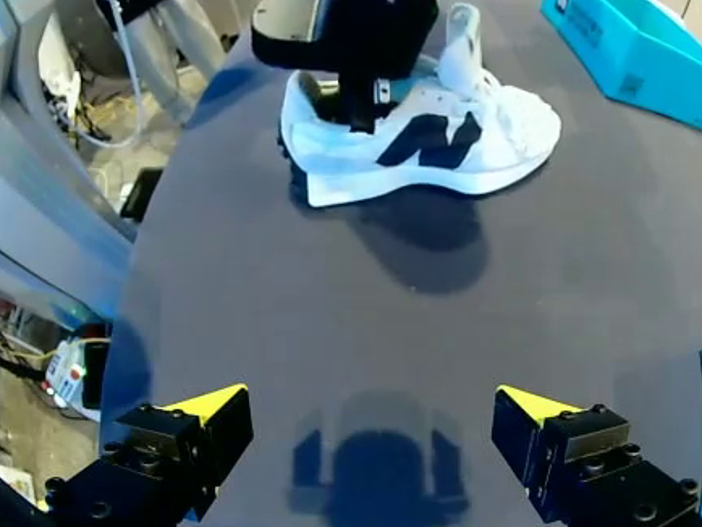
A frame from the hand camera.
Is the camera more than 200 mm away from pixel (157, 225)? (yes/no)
Yes
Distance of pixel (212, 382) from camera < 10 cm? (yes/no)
No
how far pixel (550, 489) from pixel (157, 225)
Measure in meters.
Approximately 0.411 m
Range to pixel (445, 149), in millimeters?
Approximately 275 mm
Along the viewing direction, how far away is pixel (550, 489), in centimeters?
Approximately 6.1 cm
